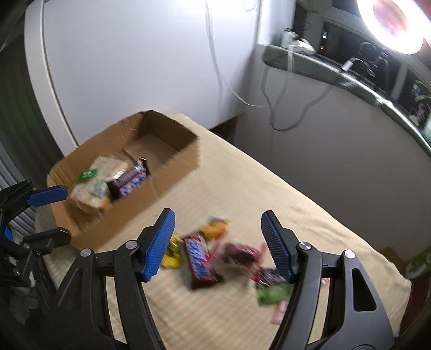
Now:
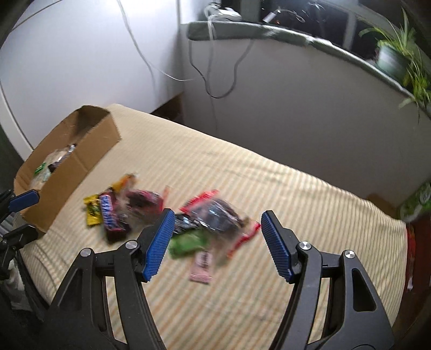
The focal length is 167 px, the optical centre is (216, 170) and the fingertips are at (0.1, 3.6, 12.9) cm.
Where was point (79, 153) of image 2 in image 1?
[157, 181]
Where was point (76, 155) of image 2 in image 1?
[154, 182]
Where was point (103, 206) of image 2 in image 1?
[192, 253]
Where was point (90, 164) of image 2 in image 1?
[162, 191]
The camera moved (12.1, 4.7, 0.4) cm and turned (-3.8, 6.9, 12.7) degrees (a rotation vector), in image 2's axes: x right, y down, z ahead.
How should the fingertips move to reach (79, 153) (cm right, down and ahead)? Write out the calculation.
Same point in image 1: (157, 181)
Lens distortion: too large to triangulate
Depth by eye ≈ 20.4 cm
Right of the camera ≈ -22.5 cm
Down from the camera ≈ -2.7 cm
From the fingertips = (right, down, depth) - fingertips = (-22.5, -2.7, 20.4) - (0.1, 3.6, 12.9) = (-22.6, -6.3, 7.5) cm
Would closing now pinch that exact spot? no
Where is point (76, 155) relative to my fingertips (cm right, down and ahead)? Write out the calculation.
Same point in image 1: (154, 182)
Lens distortion: too large to triangulate
Depth by eye ≈ 19.9 cm
Right of the camera ≈ -22.8 cm
Down from the camera ≈ -2.5 cm
From the fingertips = (right, down, depth) - fingertips = (-22.8, -2.5, 19.9) - (0.1, 3.6, 12.9) = (-22.9, -6.1, 7.0) cm
Would closing now pinch that exact spot? no
